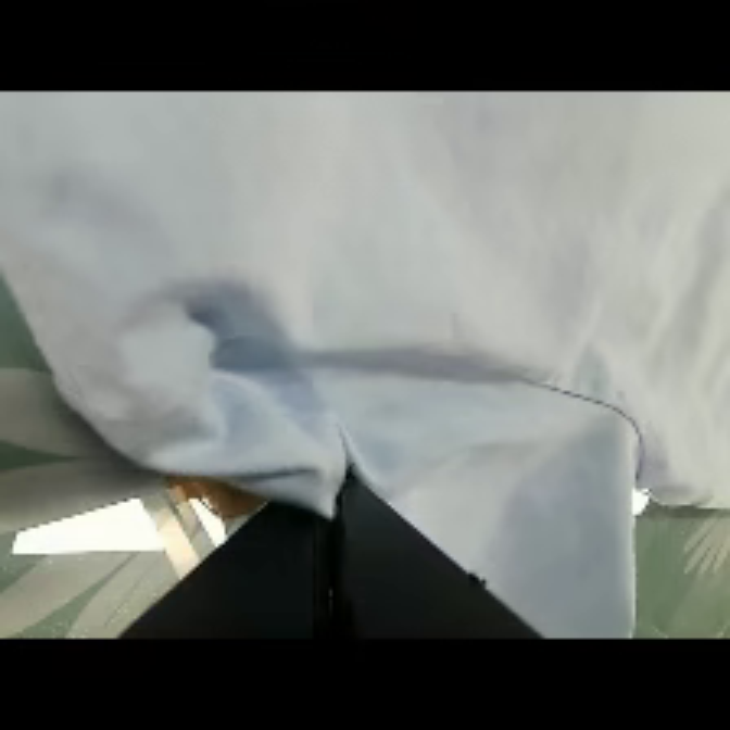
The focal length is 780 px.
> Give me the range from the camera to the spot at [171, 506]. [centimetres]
16.2 cm
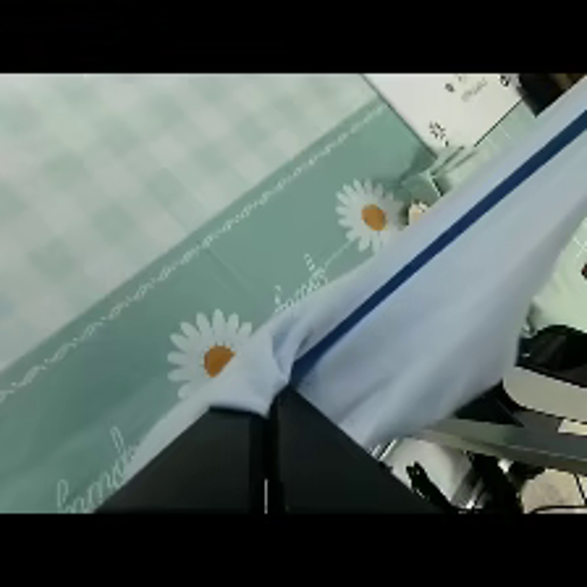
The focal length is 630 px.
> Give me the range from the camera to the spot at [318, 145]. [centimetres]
79.8 cm
